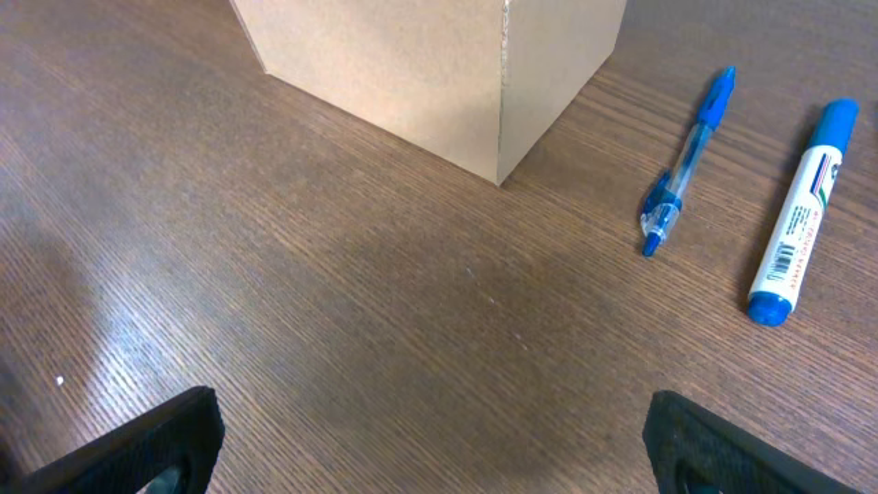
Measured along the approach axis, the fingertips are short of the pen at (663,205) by 5 in.
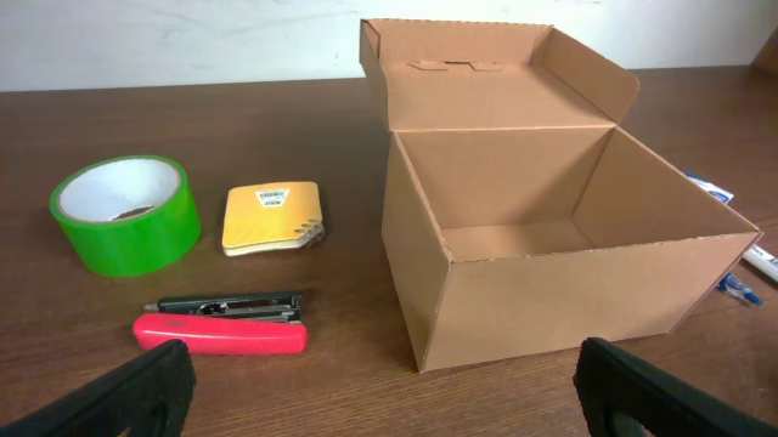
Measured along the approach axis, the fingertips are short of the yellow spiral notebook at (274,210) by 9 in.
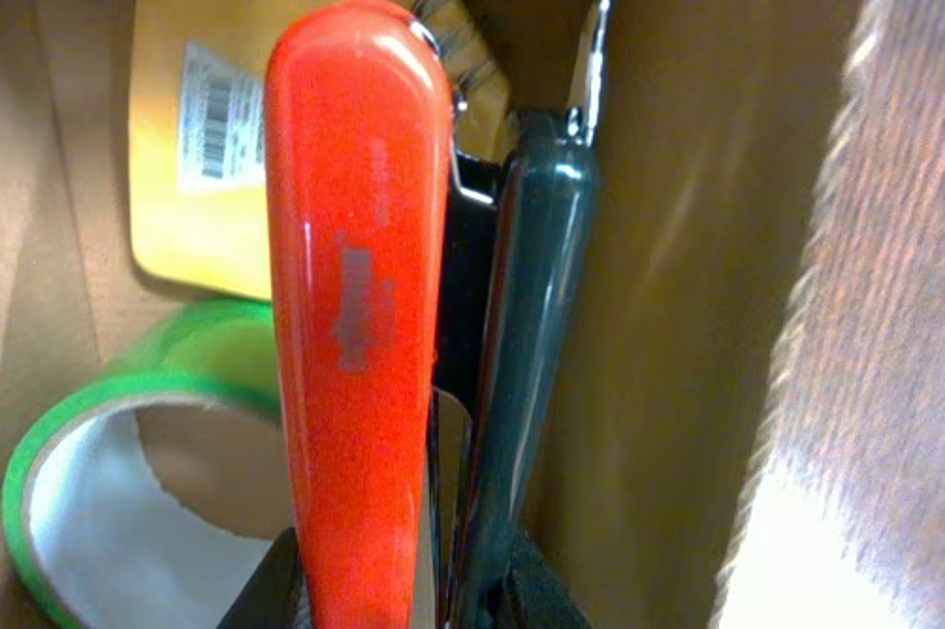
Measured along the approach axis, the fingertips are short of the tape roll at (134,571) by 2 in.
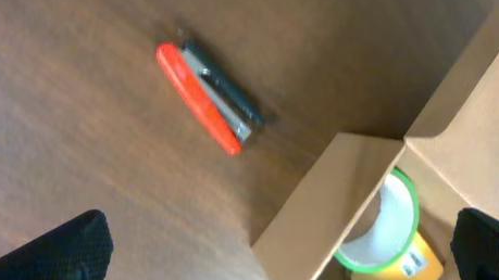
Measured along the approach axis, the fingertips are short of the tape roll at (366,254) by 6 in.
